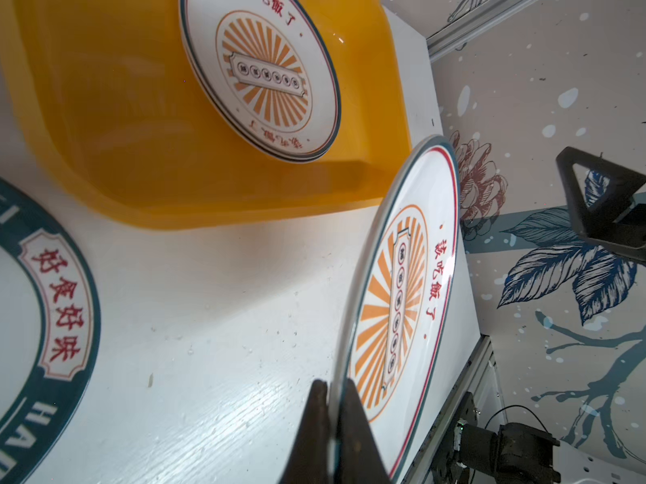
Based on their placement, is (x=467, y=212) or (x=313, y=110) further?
(x=467, y=212)

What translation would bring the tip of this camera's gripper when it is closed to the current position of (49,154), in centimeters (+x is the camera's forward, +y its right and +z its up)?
(2.1, -11.6, 8.3)

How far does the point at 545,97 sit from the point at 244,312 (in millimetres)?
709

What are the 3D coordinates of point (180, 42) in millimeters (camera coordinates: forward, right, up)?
(225, -117, 154)

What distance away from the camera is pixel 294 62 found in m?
0.30

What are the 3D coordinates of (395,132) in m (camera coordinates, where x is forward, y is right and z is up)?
(0.363, 0.099, 0.139)

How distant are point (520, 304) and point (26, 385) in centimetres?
82.9

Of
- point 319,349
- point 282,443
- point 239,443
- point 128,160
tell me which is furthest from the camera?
point 319,349

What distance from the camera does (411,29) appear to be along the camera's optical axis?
0.58 metres

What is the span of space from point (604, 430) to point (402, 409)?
76.1 centimetres

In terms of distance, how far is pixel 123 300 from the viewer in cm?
18.7

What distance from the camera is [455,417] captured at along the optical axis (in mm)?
510

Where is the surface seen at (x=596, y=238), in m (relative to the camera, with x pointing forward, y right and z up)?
(0.245, 0.255, 0.003)

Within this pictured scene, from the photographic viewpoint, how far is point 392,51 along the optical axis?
1.147 ft

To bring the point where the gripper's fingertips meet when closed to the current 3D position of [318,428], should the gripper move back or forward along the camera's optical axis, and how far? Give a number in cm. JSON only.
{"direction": "back", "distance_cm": 2.3}

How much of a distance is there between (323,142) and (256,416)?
260mm

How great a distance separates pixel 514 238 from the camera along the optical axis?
643 millimetres

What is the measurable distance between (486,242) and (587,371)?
332 mm

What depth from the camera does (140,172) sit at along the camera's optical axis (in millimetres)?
198

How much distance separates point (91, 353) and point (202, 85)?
18.5cm

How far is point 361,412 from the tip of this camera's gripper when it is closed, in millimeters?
20

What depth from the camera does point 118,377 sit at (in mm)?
181

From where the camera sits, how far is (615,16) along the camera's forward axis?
1.532ft

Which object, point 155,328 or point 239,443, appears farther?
point 239,443

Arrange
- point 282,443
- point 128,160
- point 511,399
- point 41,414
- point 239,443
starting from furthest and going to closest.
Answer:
point 511,399 > point 282,443 > point 239,443 > point 128,160 > point 41,414

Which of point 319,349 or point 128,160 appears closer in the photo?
point 128,160

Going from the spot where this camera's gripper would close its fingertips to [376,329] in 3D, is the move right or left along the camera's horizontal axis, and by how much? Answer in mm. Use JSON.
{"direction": "right", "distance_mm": 25}
